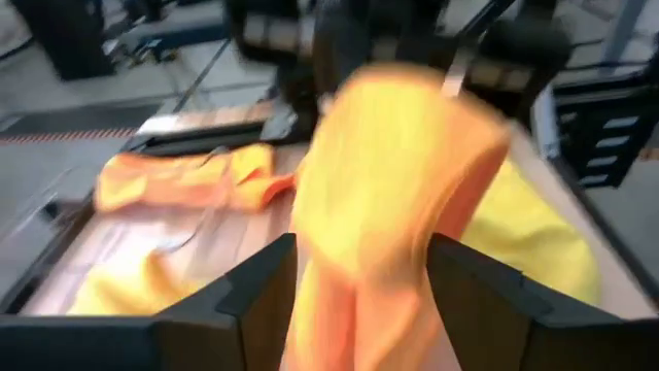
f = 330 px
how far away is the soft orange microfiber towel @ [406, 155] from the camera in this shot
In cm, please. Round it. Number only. 11
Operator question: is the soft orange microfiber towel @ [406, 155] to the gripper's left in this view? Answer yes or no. No
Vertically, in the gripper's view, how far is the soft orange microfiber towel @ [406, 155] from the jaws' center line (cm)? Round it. 3 up
